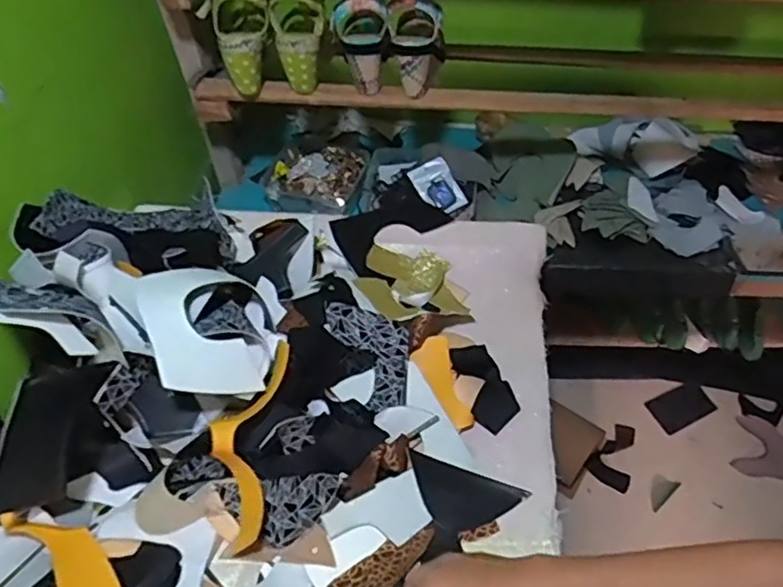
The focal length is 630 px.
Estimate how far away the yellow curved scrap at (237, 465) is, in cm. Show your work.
Endpoints: (278, 341), (246, 552)
Physical span: about 22.0 cm
Apparent span = sqrt((278 - 246)^2 + (552 - 341)^2) = 213 px
Depth = focal length * physical span / apparent span = 630 * 22.0 / 213 = 65.1 cm
